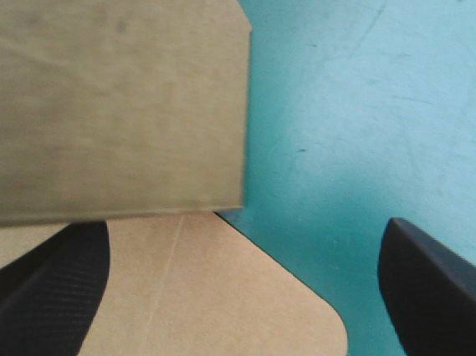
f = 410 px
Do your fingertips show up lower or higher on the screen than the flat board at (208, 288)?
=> higher
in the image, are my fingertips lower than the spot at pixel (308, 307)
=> no
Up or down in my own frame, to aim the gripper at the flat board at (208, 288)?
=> down
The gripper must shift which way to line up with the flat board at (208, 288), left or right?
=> left
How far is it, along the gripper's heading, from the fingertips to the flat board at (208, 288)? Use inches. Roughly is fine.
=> 3 inches
